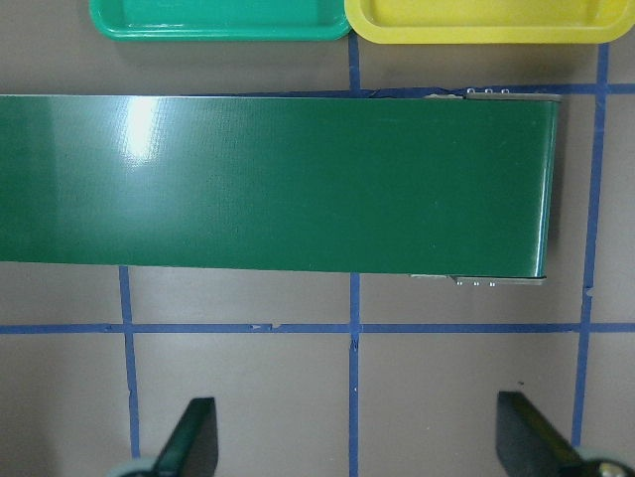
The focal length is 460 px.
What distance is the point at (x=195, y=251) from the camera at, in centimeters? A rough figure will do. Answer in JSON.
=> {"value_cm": 42}
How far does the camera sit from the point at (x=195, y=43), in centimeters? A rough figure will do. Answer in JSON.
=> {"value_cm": 45}
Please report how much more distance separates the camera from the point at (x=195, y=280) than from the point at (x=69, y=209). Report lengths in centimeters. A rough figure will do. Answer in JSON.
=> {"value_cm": 8}
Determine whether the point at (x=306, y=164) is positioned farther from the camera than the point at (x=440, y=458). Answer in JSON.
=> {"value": false}
